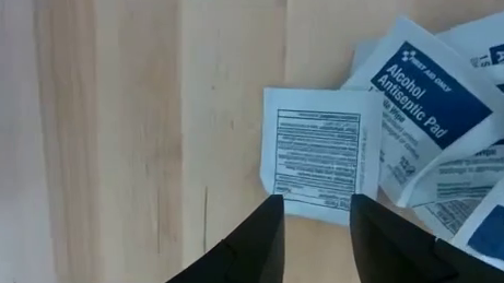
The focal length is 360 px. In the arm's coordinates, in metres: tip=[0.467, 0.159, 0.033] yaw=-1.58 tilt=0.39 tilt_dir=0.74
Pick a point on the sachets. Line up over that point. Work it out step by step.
Sachets: pixel (468, 166)
Spot straight below the gripper: (339, 197)
Gap right in the picture ≈ 0.043 m
Gap up in the picture ≈ 0.014 m
Picture right, in the arm's axes = (cos(yaw), sin(yaw)) = (cos(-1.58), sin(-1.58)) = (-0.009, -1.000)
Picture up, in the arm's axes = (-sin(yaw), cos(yaw)) = (1.000, -0.009)
Move = gap right × picture right + gap up × picture up = 0.043 × (-0.009, -1.000) + 0.014 × (1.000, -0.009) = (0.014, -0.043) m
Goal = tip + move = (0.467, 0.159) + (0.014, -0.043) = (0.481, 0.116) m
Distance to move = √(0.014² + (-0.043)²) = 0.045 m
Already lined up (within 0.02 m)? 0.045 ≥ 0.02, so no
